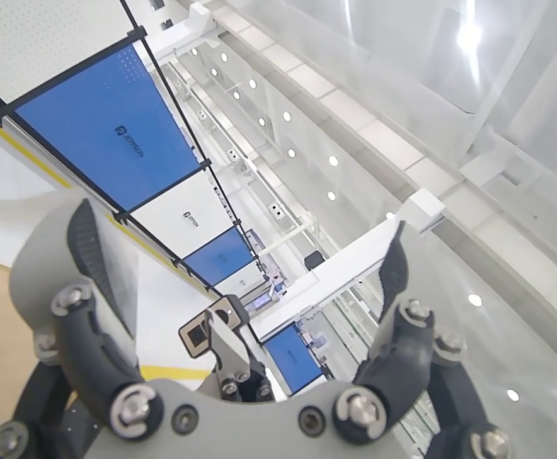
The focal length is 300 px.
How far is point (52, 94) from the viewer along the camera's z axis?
1.821m

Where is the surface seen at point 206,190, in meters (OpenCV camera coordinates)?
(-0.831, -0.456, 3.432)

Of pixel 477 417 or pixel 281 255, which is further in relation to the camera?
pixel 281 255

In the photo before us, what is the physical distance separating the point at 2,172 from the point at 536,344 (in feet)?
23.765

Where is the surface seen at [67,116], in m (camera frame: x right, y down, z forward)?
(-1.545, -0.831, 1.986)

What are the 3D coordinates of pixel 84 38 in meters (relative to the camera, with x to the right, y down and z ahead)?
(-1.240, -1.222, 1.690)

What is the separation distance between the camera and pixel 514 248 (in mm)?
4913

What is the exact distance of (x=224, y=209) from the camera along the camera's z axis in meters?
3.917

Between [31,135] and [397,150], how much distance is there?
5.423 m

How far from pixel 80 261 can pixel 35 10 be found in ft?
7.546

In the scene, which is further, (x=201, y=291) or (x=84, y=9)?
(x=201, y=291)

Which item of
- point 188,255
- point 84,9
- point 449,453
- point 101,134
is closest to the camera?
point 449,453

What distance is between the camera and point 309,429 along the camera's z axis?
0.059m

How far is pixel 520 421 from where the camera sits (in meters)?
5.583

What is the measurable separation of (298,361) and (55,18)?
6464 mm

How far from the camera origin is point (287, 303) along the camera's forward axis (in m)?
6.360

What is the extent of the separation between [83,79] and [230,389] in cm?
241.5

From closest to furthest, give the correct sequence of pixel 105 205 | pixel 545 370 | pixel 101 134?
pixel 101 134, pixel 105 205, pixel 545 370

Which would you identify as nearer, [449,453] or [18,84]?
[449,453]

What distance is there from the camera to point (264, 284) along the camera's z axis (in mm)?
6140

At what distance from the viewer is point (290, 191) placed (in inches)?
301.04

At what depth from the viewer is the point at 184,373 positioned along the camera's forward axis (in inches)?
102.64

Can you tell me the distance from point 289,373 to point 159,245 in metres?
4.076
